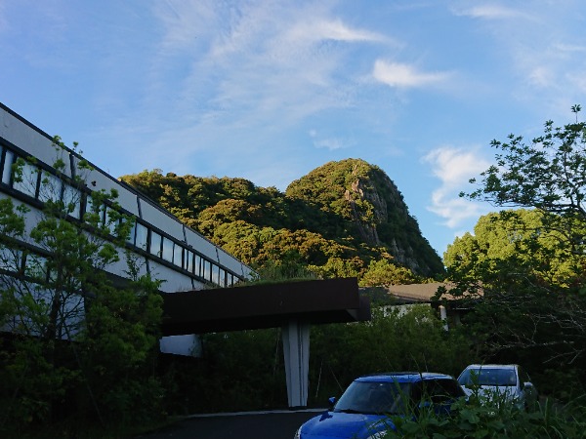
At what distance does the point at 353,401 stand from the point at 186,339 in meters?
21.3

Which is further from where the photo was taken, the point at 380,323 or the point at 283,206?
the point at 283,206

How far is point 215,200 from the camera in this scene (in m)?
68.5

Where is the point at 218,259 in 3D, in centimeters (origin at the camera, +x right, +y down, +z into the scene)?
(-495, 270, 3916)

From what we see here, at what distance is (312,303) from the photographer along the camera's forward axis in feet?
69.8

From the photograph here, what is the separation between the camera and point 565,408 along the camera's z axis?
5.99 metres

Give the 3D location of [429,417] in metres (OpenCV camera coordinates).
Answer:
(1.23, 1.79, 5.27)

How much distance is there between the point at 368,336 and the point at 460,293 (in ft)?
50.2

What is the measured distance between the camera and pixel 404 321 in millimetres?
29530

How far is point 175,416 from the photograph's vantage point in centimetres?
2243

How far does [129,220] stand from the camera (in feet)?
55.9

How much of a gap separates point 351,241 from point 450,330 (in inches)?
2278

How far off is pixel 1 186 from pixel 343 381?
1758 centimetres

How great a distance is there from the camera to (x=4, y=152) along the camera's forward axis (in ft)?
59.8

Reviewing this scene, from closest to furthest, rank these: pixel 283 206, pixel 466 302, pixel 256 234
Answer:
pixel 466 302 < pixel 256 234 < pixel 283 206

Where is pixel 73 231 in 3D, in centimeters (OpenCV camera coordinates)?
(-555, 31, 1507)

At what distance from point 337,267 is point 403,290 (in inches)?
767

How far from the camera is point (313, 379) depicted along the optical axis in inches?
1139

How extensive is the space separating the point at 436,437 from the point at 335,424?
12.3ft

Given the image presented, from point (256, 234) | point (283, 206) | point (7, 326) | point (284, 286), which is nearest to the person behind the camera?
point (7, 326)

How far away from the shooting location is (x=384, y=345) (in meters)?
27.3

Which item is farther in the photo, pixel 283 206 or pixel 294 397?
pixel 283 206

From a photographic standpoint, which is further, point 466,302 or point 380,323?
point 380,323
